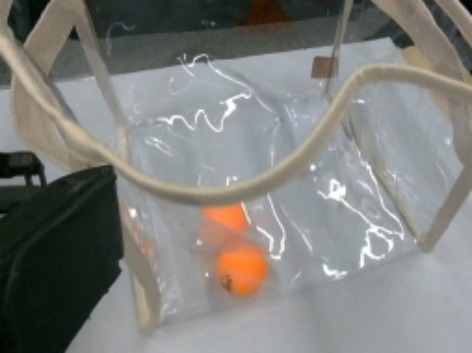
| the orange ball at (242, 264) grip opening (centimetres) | 4.3 |
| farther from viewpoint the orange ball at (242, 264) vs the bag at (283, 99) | bag |
